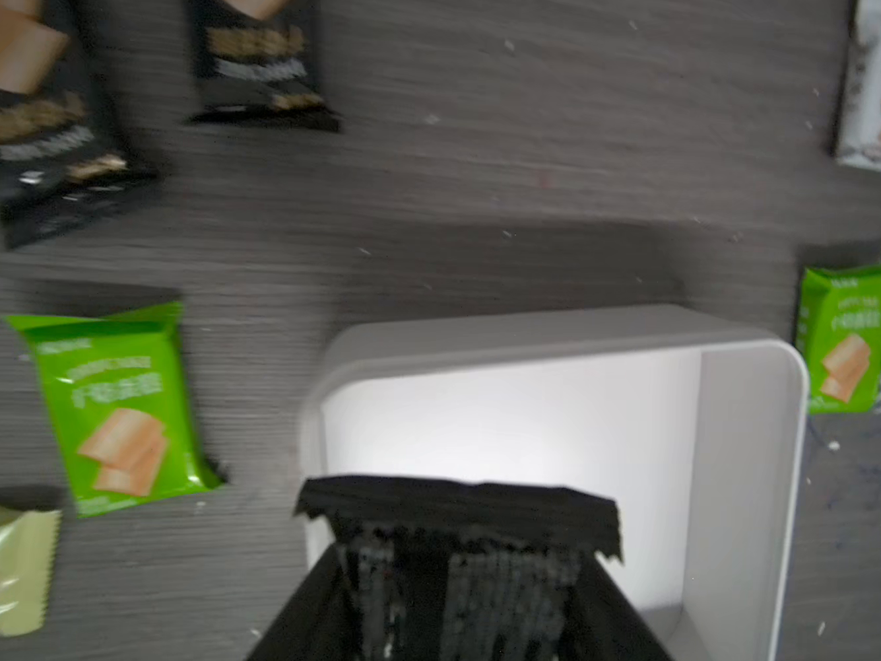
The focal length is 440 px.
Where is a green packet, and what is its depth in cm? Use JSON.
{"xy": [108, 362], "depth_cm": 16.1}
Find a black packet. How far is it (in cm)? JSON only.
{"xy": [253, 57], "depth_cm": 15.3}
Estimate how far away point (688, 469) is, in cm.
23.0
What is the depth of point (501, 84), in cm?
18.0
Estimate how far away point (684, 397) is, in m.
0.222
